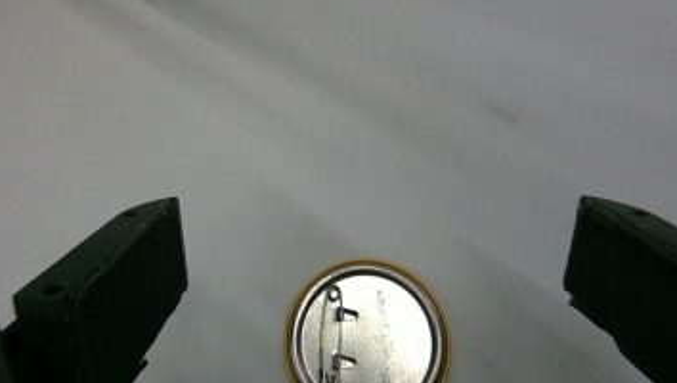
1. closest to cam between the surface at (56, 123) and the round pin badge located at (368, 336)?
The round pin badge located at (368, 336) is the nearer one.
2. Not the pixel distance, the real one: how far is the surface at (102, 278) from the round pin badge located at (368, 336), in centimetres?
It comes to 7.2cm.
3. What's the depth of the surface at (517, 20) in this frame, in centimetres?
The surface at (517, 20) sits about 16.4cm away.
4. Camera distance of the surface at (609, 12), in centimetres?
It's roughly 16.4cm from the lens.
5. what is distance of the surface at (102, 278) to the camera
In centimetres, please.
That's 6.1cm.
6. distance from camera to the surface at (356, 144), in centimetres?
14.1cm, roughly.
